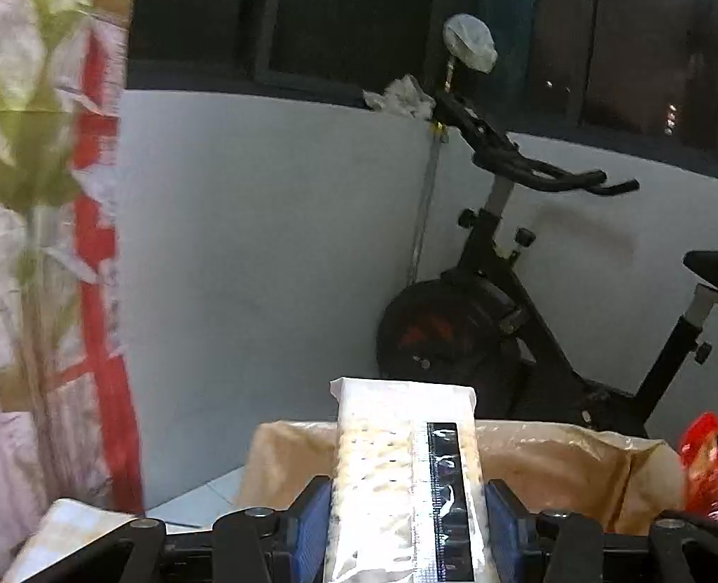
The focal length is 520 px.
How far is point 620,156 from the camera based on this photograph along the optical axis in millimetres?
1276

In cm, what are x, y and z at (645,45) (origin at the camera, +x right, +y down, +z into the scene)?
(80.8, -75.7, 125.0)

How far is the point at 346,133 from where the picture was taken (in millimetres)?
1386

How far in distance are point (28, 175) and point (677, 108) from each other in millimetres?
1476

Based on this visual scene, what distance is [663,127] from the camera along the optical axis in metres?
1.246

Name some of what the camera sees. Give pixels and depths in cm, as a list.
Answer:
- cracker pack (404, 486): 13.7 cm

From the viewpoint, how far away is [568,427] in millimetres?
349

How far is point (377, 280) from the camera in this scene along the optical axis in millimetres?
1608

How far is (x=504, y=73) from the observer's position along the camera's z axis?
5.316ft

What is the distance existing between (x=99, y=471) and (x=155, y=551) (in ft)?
2.273

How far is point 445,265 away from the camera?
1.673m

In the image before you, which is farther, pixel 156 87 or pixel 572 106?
pixel 572 106

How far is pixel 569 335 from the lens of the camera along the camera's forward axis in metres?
1.443

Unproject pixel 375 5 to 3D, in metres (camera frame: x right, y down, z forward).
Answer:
(0.034, -0.908, 1.475)

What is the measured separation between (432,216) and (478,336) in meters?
0.517

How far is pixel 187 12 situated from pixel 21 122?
2.715ft

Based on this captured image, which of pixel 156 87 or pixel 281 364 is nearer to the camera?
pixel 156 87

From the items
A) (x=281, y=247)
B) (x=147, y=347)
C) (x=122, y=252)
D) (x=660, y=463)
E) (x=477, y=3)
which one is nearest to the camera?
(x=660, y=463)
